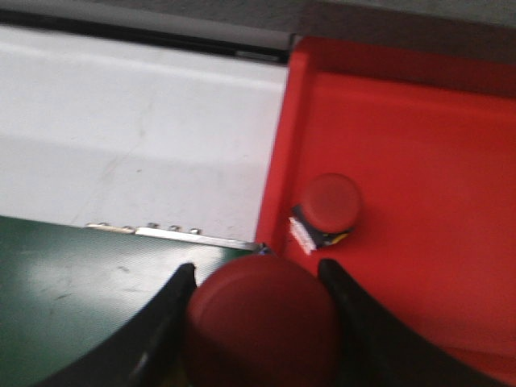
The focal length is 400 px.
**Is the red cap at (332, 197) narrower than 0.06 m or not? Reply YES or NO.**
YES.

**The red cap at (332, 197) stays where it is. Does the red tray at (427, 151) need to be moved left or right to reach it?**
Left.

